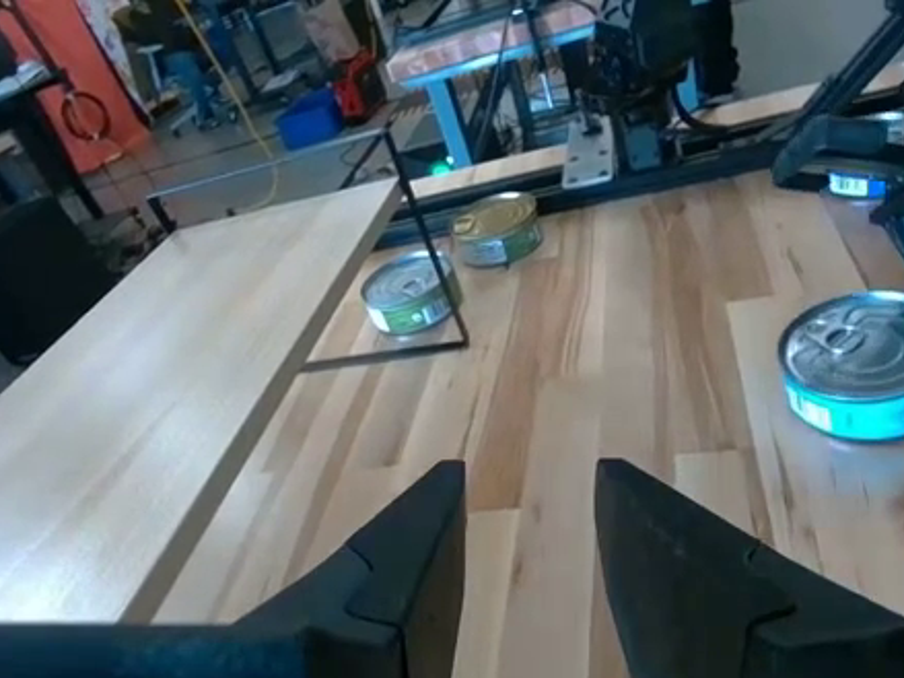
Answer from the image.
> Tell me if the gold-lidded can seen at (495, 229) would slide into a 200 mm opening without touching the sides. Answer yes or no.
yes
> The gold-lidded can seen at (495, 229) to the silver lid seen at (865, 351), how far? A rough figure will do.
349 mm
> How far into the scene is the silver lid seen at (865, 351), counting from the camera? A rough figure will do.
351 mm
